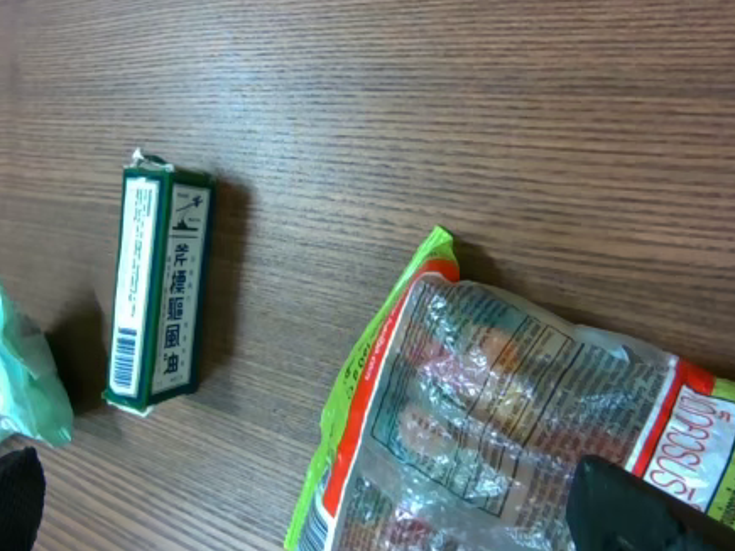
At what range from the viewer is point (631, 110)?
16.4 centimetres

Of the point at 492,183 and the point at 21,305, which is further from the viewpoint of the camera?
the point at 21,305

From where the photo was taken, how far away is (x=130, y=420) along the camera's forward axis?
0.816ft

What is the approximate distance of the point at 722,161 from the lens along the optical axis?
0.16 m

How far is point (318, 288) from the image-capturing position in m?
0.21

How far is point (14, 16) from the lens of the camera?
0.893ft

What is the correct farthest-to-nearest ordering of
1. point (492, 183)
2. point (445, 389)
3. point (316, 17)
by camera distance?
point (316, 17) > point (492, 183) > point (445, 389)

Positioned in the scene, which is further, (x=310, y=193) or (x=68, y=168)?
(x=68, y=168)

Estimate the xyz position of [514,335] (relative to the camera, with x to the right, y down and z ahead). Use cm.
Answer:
(3.7, 1.5, 14.5)

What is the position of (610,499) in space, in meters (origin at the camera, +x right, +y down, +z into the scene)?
(0.036, 0.034, 0.087)

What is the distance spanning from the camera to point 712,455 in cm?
12.0

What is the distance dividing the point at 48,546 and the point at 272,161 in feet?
0.81

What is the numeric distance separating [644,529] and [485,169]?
0.12 metres

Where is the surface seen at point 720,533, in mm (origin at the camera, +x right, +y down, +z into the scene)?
(42, 31, 71)

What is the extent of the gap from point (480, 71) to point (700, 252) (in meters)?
0.08

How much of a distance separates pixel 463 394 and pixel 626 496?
0.06 m

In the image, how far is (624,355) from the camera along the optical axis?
0.457 ft

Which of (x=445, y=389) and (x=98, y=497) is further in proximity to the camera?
(x=98, y=497)

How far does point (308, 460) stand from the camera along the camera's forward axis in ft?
0.69

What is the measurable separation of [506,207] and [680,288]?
52 mm

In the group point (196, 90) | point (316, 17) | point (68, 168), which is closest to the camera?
point (316, 17)

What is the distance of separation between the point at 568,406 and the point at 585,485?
3.9 centimetres

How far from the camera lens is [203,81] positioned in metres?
0.22
